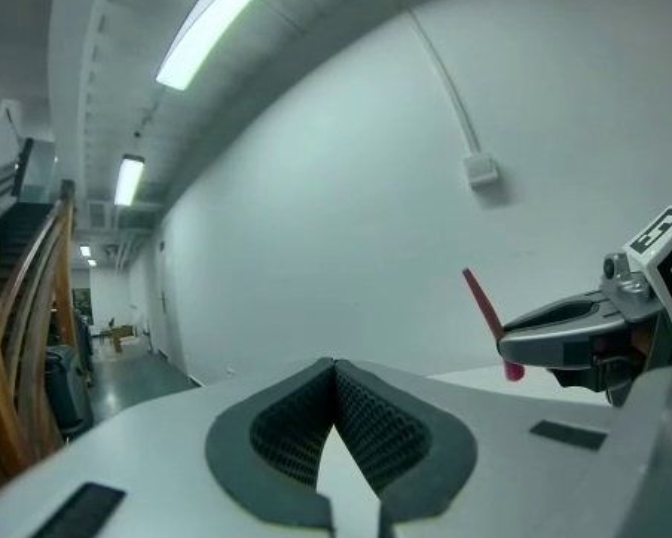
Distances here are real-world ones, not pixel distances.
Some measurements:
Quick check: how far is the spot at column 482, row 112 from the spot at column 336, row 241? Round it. around 70 cm
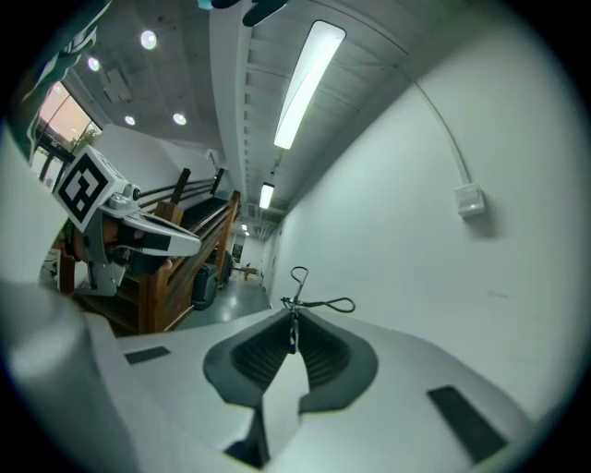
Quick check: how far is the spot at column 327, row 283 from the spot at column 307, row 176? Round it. around 199 cm
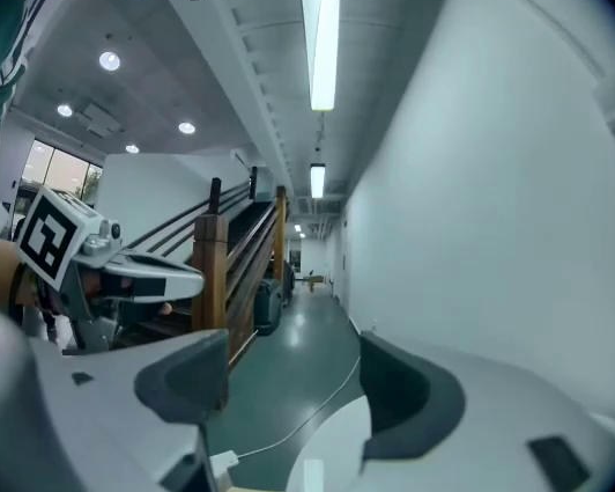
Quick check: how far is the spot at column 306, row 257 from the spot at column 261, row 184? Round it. around 259 cm
